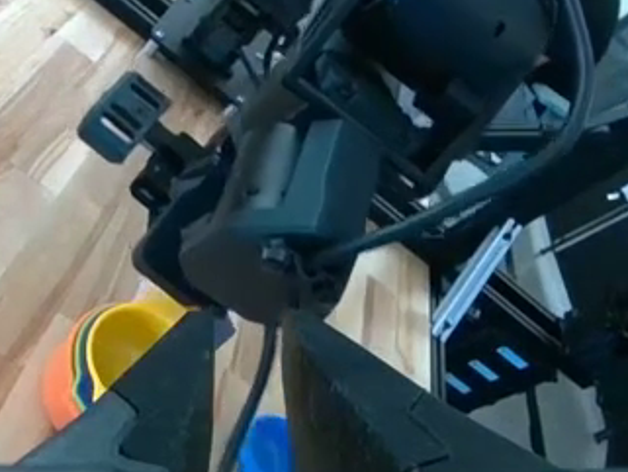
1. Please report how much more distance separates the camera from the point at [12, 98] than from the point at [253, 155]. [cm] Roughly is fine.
approx. 23 centimetres
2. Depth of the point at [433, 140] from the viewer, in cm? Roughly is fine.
approx. 27 centimetres
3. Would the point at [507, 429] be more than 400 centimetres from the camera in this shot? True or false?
false
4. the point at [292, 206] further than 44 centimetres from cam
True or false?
false
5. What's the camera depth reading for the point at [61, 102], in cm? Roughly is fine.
approx. 51 centimetres
